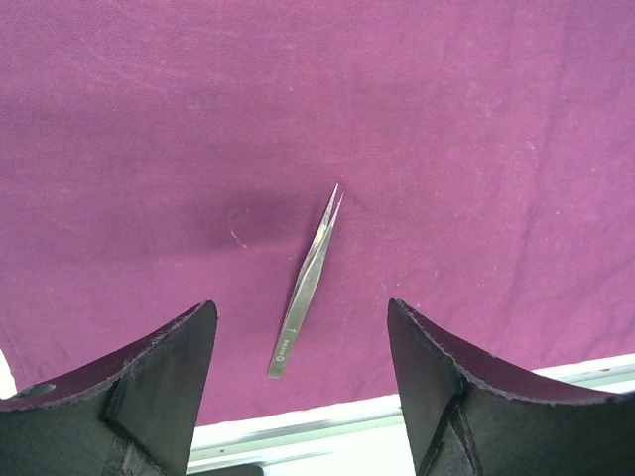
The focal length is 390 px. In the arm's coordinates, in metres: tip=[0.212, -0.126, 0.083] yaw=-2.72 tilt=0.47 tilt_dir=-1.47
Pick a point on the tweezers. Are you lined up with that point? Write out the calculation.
Tweezers: at (314, 262)
Spot straight below the gripper: (287, 237)
Gap right in the picture ≈ 0.015 m
Gap up in the picture ≈ -0.015 m
Picture right, in the arm's axes = (cos(yaw), sin(yaw)) = (cos(-2.72), sin(-2.72)) = (-0.912, -0.409)
Picture up, in the arm's axes = (-sin(yaw), cos(yaw)) = (0.409, -0.912)
Move = gap right × picture right + gap up × picture up = 0.015 × (-0.912, -0.409) + (-0.015) × (0.409, -0.912) = (-0.020, 0.008) m
Goal = tip + move = (0.212, -0.126) + (-0.020, 0.008) = (0.192, -0.118) m
Length of the move = √((-0.020)² + 0.008²) = 0.022 m
Lined up (within 0.02 m)? 0.022 ≥ 0.02, so no
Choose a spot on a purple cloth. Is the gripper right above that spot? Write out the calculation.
Purple cloth: at (182, 136)
Spot straight below the gripper: (287, 237)
Gap right in the picture ≈ -0.048 m
Gap up in the picture ≈ 0.055 m
Picture right, in the arm's axes = (cos(yaw), sin(yaw)) = (cos(-2.72), sin(-2.72)) = (-0.912, -0.409)
Picture up, in the arm's axes = (-sin(yaw), cos(yaw)) = (0.409, -0.912)
Move = gap right × picture right + gap up × picture up = -0.048 × (-0.912, -0.409) + 0.055 × (0.409, -0.912) = (0.066, -0.031) m
Goal = tip + move = (0.212, -0.126) + (0.066, -0.031) = (0.278, -0.157) m
Length of the move = √(0.066² + (-0.031)²) = 0.073 m
Lined up (within 0.02 m)? 0.073 ≥ 0.02, so no
